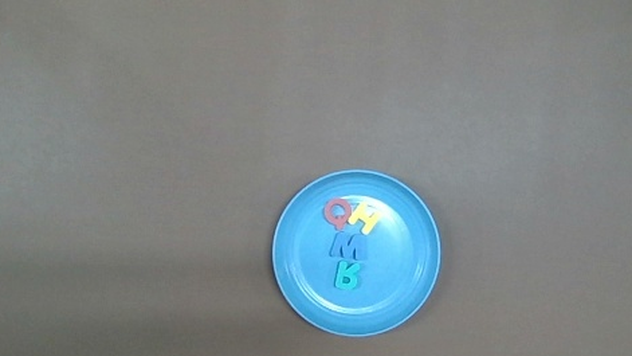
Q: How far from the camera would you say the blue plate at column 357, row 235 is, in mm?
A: 628 mm.
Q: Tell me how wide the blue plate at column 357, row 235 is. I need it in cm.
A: 19.6 cm.
